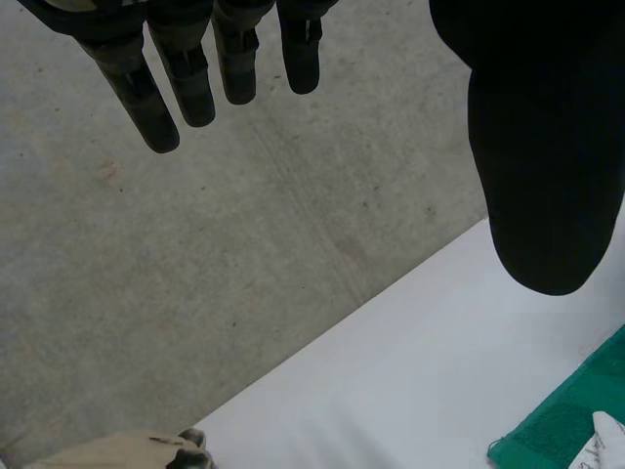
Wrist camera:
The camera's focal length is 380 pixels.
1. is the towel at pixel 557,421 behind the spot at 409,155 depth-wise
no
2. I want to know how far the spot at 353,334 is from the camera. Spell it out.
five hundred ninety-one millimetres
3. What's the depth of the spot at 296,253 in this frame? Spell it out.
six hundred sixty-seven millimetres
4. Which one is more distant from the lens: the spot at 353,23 or the spot at 367,327?
the spot at 353,23
5. what is distance between the spot at 348,349 and the towel at pixel 557,421
Spell it out.
three hundred eighteen millimetres
